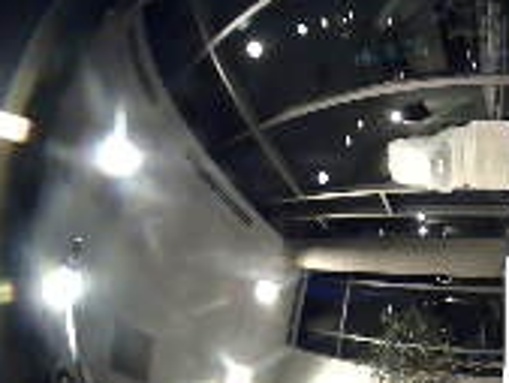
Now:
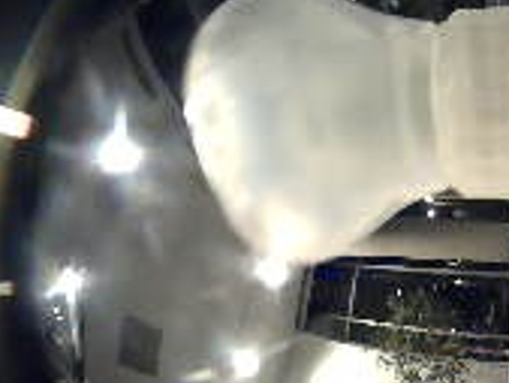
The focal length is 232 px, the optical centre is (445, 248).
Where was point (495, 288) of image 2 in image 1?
[486, 304]
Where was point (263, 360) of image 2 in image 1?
[257, 373]
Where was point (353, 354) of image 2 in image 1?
[347, 369]
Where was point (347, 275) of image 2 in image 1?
[339, 292]
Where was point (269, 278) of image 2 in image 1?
[263, 290]
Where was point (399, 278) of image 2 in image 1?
[390, 295]
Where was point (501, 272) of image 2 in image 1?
[492, 288]
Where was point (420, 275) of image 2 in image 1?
[411, 292]
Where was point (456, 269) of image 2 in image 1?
[447, 286]
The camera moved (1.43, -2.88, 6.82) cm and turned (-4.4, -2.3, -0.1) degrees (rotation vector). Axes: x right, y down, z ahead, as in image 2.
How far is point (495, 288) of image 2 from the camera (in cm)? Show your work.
Match in image 1: (486, 304)
Lens distortion: small
Without the rotation = (486, 304) rotated by (4.4, 2.3, 0.1) degrees = (495, 286)
Parallax in y = 286 - 288 = -2 px, too small to triangulate
Depth by eye ≈ 378.5 cm
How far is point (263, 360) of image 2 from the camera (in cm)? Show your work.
Match in image 1: (257, 373)
Lens distortion: too large to triangulate
Depth by eye ≈ 294.3 cm
